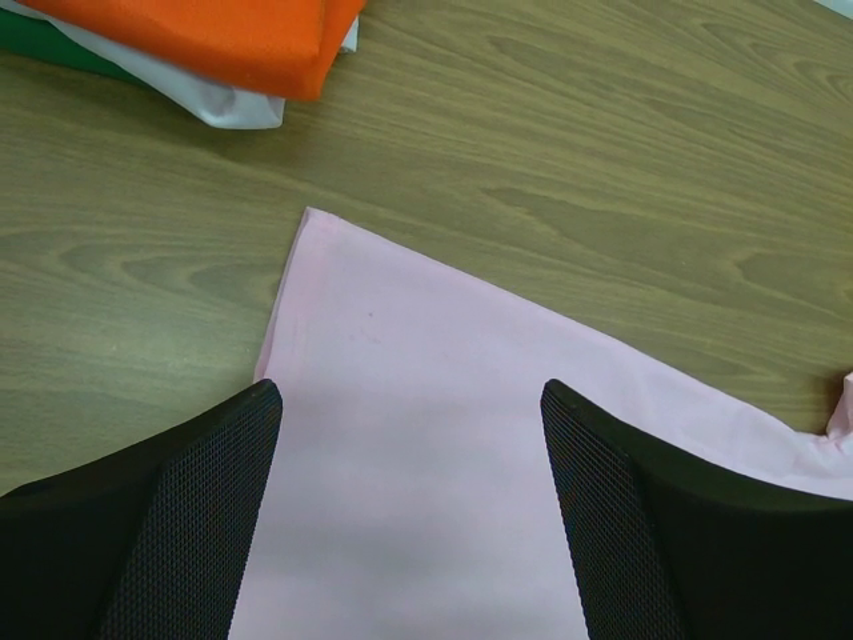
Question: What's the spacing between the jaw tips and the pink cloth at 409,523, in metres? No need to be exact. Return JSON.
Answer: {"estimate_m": 0.13}

